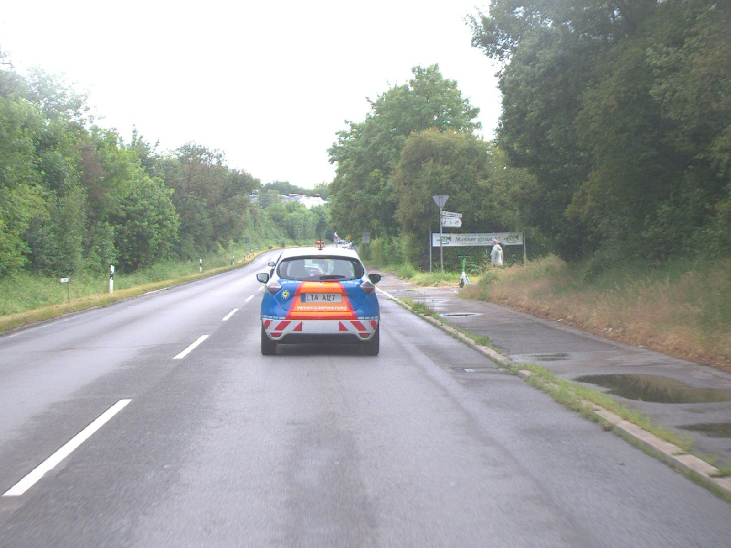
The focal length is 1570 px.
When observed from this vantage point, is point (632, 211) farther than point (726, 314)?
Yes

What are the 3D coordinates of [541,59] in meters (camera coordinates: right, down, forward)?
(3.60, -4.36, 32.08)

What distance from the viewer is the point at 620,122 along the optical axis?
26922 millimetres

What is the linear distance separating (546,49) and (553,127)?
476 centimetres

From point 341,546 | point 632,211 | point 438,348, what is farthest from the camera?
point 632,211

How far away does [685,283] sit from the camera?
24828mm

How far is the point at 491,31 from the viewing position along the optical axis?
1485 inches

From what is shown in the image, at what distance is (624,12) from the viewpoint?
33.7 m

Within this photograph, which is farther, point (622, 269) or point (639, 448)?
point (622, 269)

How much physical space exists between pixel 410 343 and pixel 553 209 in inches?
522

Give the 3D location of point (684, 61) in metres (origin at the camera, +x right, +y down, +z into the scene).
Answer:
(5.05, -3.34, 24.90)

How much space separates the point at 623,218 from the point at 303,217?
12887 mm

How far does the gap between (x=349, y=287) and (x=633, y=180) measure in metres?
9.22

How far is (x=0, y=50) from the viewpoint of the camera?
3478cm

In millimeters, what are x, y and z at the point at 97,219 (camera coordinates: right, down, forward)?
(-10429, -2117, 60748)

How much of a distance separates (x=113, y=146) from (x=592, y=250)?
39.3m

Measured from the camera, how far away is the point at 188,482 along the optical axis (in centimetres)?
1011

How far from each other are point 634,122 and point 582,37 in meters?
4.84

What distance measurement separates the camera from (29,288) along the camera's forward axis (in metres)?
46.5

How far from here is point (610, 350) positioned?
21.9 metres

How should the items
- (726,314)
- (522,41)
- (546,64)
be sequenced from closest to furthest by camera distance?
(726,314) → (546,64) → (522,41)

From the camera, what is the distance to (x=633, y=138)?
88.3 feet

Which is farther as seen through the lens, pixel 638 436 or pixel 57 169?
pixel 57 169
